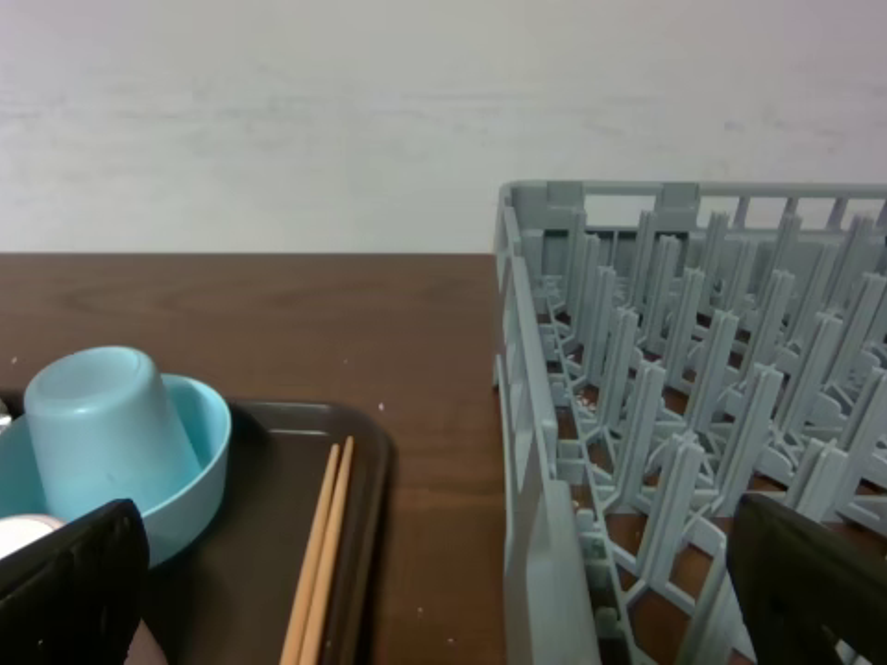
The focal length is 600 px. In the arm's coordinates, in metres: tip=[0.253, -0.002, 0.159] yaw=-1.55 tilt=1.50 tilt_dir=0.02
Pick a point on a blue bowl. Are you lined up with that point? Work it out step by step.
Blue bowl: at (4, 490)
Going straight down, the gripper lands: below the picture
Gap right in the picture ≈ -0.204 m
Gap up in the picture ≈ 0.143 m
Picture right, in the arm's axes = (cos(yaw), sin(yaw)) = (cos(-1.55), sin(-1.55)) = (0.021, -1.000)
Picture up, in the arm's axes = (-sin(yaw), cos(yaw)) = (1.000, 0.021)
Move = gap right × picture right + gap up × picture up = -0.204 × (0.021, -1.000) + 0.143 × (1.000, 0.021) = (0.139, 0.207) m
Goal = tip + move = (0.253, -0.002) + (0.139, 0.207) = (0.392, 0.205) m
Distance to move = √(0.139² + 0.207²) = 0.249 m
Lined up (within 0.02 m)? 0.249 ≥ 0.02, so no
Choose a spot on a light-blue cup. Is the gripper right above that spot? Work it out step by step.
Light-blue cup: at (115, 453)
Going straight down, the gripper lands: below the picture
Gap right in the picture ≈ -0.141 m
Gap up in the picture ≈ 0.140 m
Picture right, in the arm's axes = (cos(yaw), sin(yaw)) = (cos(-1.55), sin(-1.55)) = (0.021, -1.000)
Picture up, in the arm's axes = (-sin(yaw), cos(yaw)) = (1.000, 0.021)
Move = gap right × picture right + gap up × picture up = -0.141 × (0.021, -1.000) + 0.140 × (1.000, 0.021) = (0.137, 0.144) m
Goal = tip + move = (0.253, -0.002) + (0.137, 0.144) = (0.390, 0.142) m
Distance to move = √(0.137² + 0.144²) = 0.199 m
Lined up (within 0.02 m)? 0.199 ≥ 0.02, so no
